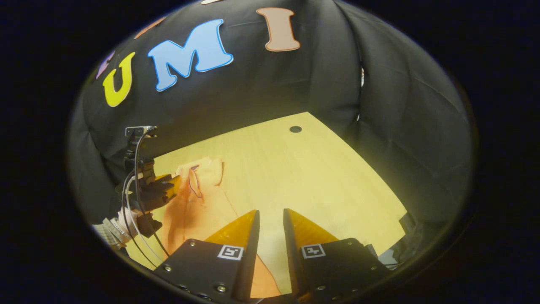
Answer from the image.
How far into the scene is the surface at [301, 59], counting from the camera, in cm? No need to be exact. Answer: 44 cm
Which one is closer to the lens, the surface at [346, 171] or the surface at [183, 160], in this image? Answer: The surface at [346, 171]
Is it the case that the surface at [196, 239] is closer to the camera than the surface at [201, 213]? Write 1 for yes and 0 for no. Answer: 1
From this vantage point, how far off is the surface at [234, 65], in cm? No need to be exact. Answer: 40 cm
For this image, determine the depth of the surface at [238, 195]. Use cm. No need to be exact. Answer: 37 cm
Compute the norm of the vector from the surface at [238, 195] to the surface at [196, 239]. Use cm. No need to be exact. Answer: 20 cm
